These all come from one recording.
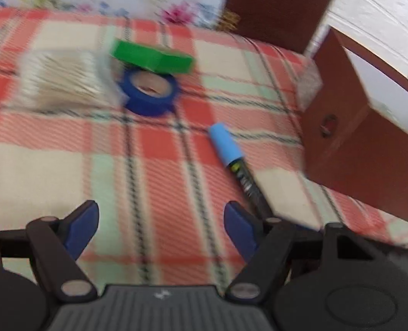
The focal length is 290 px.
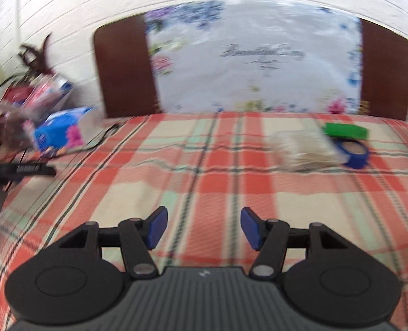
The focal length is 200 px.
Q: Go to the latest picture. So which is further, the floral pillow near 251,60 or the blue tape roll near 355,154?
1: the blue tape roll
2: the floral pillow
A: 2
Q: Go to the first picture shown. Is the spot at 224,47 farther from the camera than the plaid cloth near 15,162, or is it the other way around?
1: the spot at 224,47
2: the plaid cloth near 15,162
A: 1
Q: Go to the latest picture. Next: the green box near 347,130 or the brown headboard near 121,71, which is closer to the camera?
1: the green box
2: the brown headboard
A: 1
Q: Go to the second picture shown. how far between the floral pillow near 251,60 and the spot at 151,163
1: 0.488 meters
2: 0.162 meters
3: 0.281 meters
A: 3
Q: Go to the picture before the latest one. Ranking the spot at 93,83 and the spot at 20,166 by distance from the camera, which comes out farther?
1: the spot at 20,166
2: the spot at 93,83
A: 2
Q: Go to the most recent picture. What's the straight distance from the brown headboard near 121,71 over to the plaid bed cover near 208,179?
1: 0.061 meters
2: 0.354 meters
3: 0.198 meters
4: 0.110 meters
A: 2
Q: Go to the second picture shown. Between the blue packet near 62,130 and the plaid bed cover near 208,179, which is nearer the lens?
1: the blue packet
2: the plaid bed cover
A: 2
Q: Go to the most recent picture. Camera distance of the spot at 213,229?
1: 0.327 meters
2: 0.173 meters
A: 2
